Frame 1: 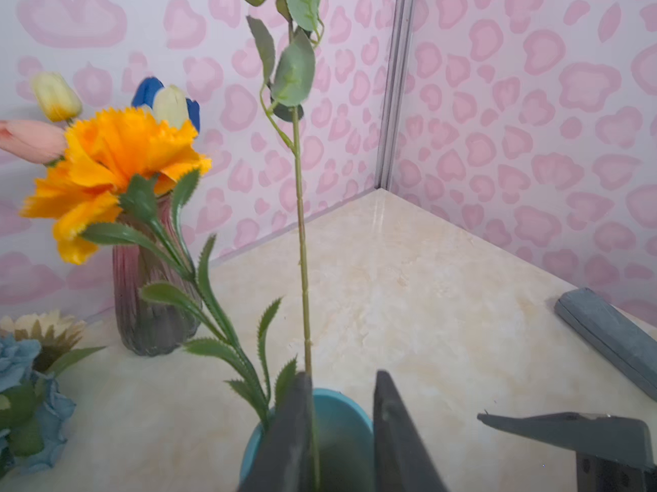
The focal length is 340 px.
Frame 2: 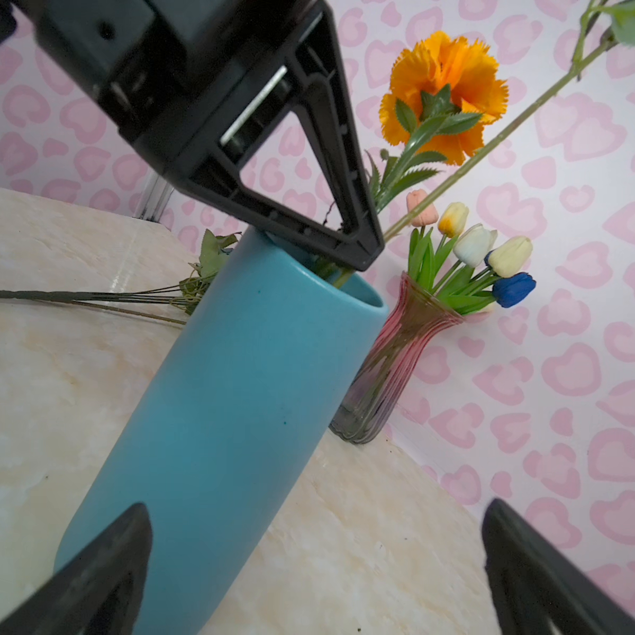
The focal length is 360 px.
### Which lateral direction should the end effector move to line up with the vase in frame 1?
left

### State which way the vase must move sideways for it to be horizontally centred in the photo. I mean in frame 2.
left

